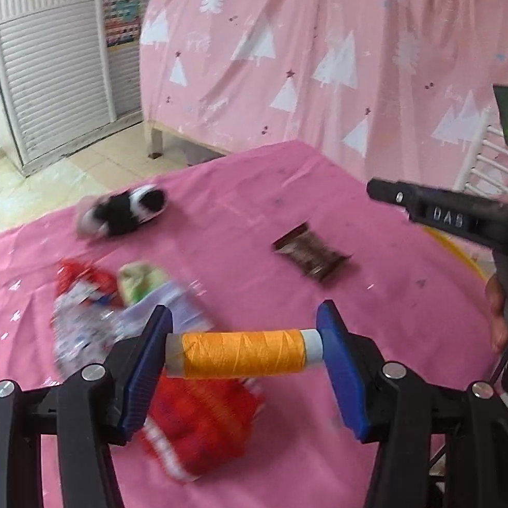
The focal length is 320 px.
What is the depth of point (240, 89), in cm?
129.8
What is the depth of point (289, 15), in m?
1.03
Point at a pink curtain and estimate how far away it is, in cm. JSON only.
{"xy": [344, 34], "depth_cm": 96.2}
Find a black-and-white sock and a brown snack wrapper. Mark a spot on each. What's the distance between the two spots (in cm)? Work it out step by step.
Black-and-white sock: pixel (124, 213), depth: about 28.5 cm
Brown snack wrapper: pixel (307, 254), depth: about 29.2 cm
Offset in the image plane: about 17.6 cm
Depth offset = 29.2 - 28.5 = 0.7 cm
Straight-line distance = sqrt(offset in the image plane^2 + depth offset^2) = sqrt(17.6^2 + 0.7^2) = 17.6 cm
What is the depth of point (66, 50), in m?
1.54
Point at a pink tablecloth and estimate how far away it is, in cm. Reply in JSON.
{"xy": [292, 201], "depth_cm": 35.5}
